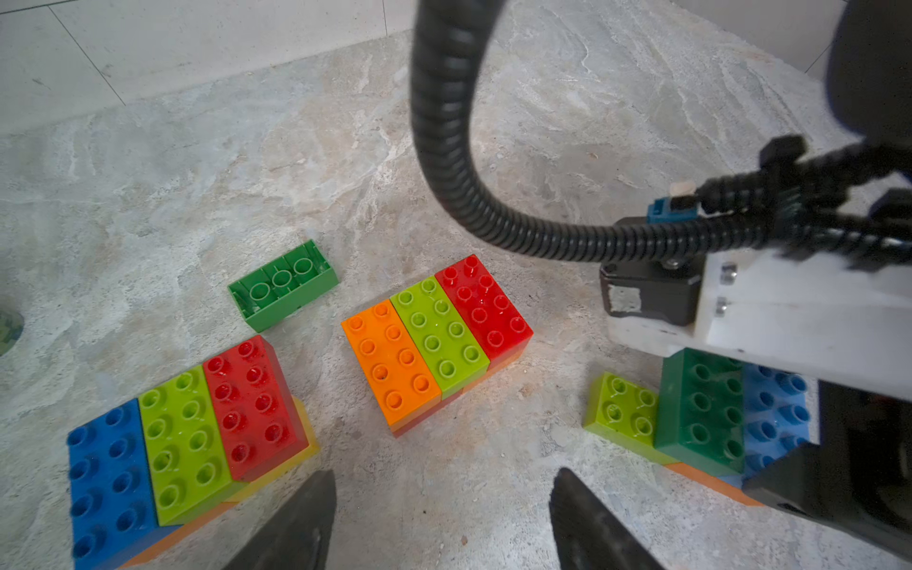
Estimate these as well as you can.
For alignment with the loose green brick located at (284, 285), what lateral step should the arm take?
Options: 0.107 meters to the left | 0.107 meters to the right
0.107 meters to the left
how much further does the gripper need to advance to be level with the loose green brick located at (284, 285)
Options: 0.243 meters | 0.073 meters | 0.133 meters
0.133 meters
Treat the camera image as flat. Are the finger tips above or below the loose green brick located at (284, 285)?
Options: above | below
below
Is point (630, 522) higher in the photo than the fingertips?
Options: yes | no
no
